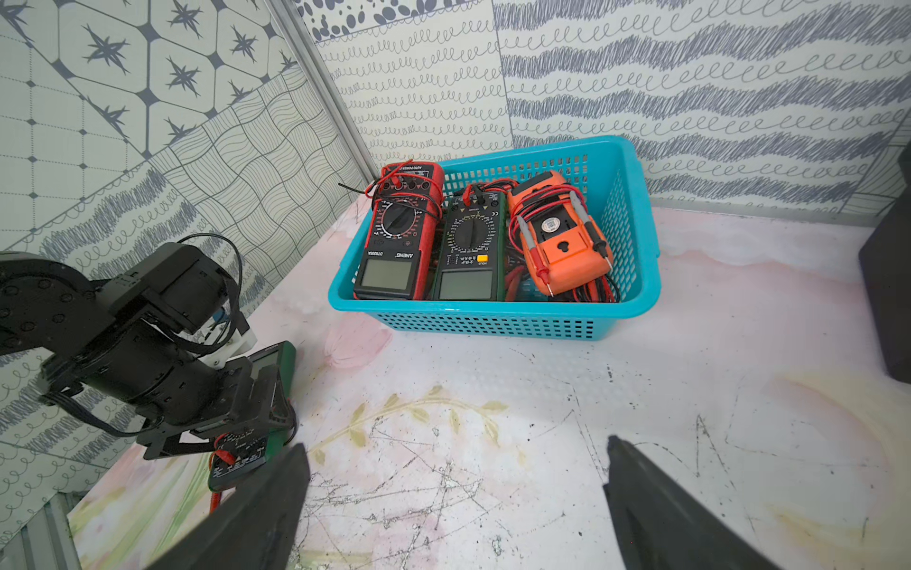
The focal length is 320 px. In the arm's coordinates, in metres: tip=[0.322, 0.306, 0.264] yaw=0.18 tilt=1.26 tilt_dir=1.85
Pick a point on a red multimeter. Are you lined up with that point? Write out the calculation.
Red multimeter: pixel (409, 185)
Where the gripper would land if lowered vertically: (535, 565)
Offset right in the picture ≈ -0.085 m
Offset up in the picture ≈ 0.334 m
Picture right, in the arm's axes = (cos(yaw), sin(yaw)) = (cos(0.18), sin(0.18)) = (0.984, 0.179)
Picture up, in the arm's axes = (-sin(yaw), cos(yaw)) = (-0.179, 0.984)
Move = offset right · picture right + offset up · picture up = -0.085 · (0.984, 0.179) + 0.334 · (-0.179, 0.984) = (-0.143, 0.313) m
Goal = tip + move = (0.322, 0.306) + (-0.143, 0.313) = (0.179, 0.619) m
Distance to move = √((-0.143)² + 0.313²) = 0.344 m
Lined up (within 0.02 m)? 0.344 ≥ 0.02, so no
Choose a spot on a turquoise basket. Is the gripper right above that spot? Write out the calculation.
Turquoise basket: pixel (596, 163)
Where the gripper would land if lowered vertically: (535, 565)
Offset right in the picture ≈ 0.154 m
Offset up in the picture ≈ 0.373 m
Picture right, in the arm's axes = (cos(yaw), sin(yaw)) = (cos(0.18), sin(0.18)) = (0.984, 0.179)
Picture up, in the arm's axes = (-sin(yaw), cos(yaw)) = (-0.179, 0.984)
Move = offset right · picture right + offset up · picture up = 0.154 · (0.984, 0.179) + 0.373 · (-0.179, 0.984) = (0.085, 0.395) m
Goal = tip + move = (0.322, 0.306) + (0.085, 0.395) = (0.407, 0.701) m
Distance to move = √(0.085² + 0.395²) = 0.404 m
Lined up (within 0.02 m)? 0.404 ≥ 0.02, so no
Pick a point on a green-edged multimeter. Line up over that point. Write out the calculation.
Green-edged multimeter: pixel (469, 270)
Where the gripper would land if lowered vertically: (535, 565)
Offset right in the picture ≈ -0.026 m
Offset up in the picture ≈ 0.244 m
Picture right, in the arm's axes = (cos(yaw), sin(yaw)) = (cos(0.18), sin(0.18)) = (0.984, 0.179)
Picture up, in the arm's axes = (-sin(yaw), cos(yaw)) = (-0.179, 0.984)
Move = offset right · picture right + offset up · picture up = -0.026 · (0.984, 0.179) + 0.244 · (-0.179, 0.984) = (-0.069, 0.235) m
Goal = tip + move = (0.322, 0.306) + (-0.069, 0.235) = (0.253, 0.541) m
Distance to move = √((-0.069)² + 0.235²) = 0.245 m
Lined up already (within 0.02 m)? 0.245 ≥ 0.02, so no
